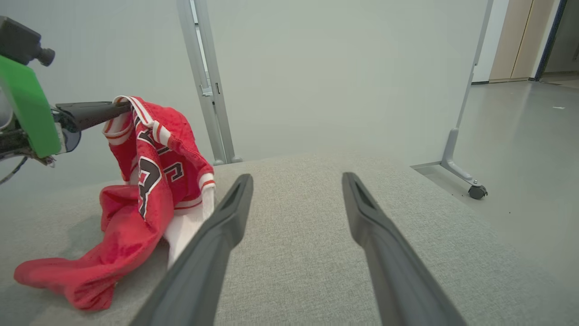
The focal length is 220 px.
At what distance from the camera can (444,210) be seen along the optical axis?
326mm

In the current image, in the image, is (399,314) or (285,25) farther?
(285,25)

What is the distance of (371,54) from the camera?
78.0 cm

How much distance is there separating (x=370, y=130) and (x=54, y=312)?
0.95 meters

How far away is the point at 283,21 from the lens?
677mm

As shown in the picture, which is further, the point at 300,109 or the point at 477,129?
the point at 477,129

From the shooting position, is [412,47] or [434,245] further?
[412,47]

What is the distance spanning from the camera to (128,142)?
30.1cm

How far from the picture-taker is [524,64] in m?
2.73

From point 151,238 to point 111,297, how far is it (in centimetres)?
6.6

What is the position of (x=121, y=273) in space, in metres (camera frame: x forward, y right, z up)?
(0.217, -0.169, -0.113)

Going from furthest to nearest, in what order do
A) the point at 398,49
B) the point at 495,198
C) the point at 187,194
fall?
the point at 495,198 > the point at 398,49 > the point at 187,194

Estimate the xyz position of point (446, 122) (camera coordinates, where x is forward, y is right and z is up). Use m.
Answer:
(0.980, 0.707, 0.180)

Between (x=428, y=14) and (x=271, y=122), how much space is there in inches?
26.74

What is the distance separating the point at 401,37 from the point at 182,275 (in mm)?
965

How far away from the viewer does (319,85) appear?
786mm

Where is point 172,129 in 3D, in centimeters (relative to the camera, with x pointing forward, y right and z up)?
(28.9, -15.3, 4.2)

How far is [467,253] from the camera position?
254 mm

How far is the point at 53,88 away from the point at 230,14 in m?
0.56

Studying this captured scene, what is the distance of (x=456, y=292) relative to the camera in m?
0.21

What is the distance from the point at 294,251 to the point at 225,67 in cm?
62.8

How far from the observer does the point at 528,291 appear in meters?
0.21

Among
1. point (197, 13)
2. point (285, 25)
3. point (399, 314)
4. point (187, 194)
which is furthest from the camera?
point (285, 25)
